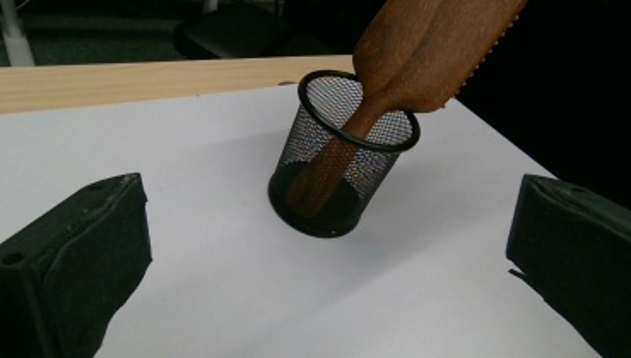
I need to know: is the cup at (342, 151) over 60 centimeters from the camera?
no

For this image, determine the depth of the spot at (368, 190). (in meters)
0.270

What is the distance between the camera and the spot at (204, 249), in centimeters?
25.2

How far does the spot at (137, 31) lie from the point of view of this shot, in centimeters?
167.8

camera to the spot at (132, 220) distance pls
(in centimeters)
7.8

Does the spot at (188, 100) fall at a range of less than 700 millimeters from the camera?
yes

